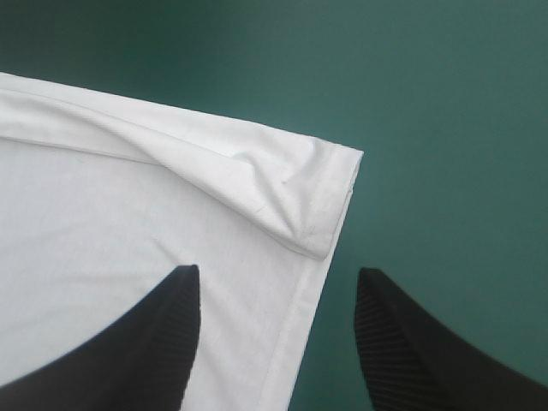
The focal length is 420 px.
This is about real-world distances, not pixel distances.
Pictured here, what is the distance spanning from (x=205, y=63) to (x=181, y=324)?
295 mm

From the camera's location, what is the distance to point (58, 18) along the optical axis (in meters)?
0.375

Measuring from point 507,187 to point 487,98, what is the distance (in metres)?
0.073

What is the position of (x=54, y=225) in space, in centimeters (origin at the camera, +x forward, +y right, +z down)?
(34.8, -17.8, 3.3)

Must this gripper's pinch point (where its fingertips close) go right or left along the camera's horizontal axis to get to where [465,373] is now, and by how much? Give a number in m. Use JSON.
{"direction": "right", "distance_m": 0.030}

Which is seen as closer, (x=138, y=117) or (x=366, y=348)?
(x=366, y=348)

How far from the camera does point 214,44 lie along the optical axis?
1.188 feet

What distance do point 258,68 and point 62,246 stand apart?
0.217m

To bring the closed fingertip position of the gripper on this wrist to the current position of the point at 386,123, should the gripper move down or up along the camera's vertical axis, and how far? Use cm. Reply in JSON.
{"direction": "up", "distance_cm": 8.3}

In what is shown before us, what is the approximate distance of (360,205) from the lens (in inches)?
13.29

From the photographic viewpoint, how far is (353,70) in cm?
35.2

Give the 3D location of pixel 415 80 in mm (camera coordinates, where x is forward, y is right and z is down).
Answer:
(347, 116, -86)

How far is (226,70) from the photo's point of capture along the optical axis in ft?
1.177

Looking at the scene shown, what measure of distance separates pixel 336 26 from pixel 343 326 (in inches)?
9.61

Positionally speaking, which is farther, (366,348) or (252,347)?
(252,347)

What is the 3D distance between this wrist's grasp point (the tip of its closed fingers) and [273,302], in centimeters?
21.3

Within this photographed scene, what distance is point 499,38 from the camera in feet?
1.139

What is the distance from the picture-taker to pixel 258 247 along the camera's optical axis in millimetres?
336

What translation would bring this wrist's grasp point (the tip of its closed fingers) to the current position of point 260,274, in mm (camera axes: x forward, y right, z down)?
(210, -11, 38)

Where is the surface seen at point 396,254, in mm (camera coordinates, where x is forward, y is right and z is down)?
(330, 96, 54)

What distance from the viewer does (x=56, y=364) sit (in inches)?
2.83

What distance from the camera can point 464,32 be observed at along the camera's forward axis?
1.147 ft

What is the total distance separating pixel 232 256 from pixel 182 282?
23.3 centimetres

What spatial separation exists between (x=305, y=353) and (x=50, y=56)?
0.327 m
